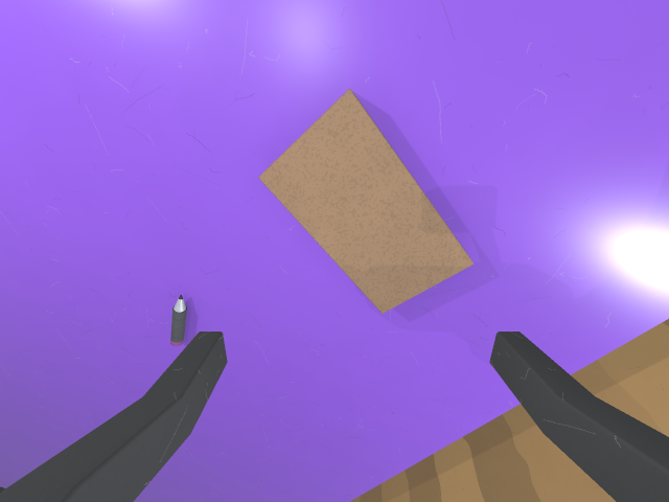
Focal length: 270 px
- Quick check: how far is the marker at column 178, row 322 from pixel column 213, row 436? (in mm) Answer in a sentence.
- The marker at column 178, row 322 and pixel column 213, row 436 sit about 286 mm from each other.
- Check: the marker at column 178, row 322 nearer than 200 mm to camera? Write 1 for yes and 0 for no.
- 0
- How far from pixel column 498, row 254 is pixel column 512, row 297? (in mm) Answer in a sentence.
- The Euclidean distance from pixel column 512, row 297 to pixel column 498, row 254 measures 57 mm.
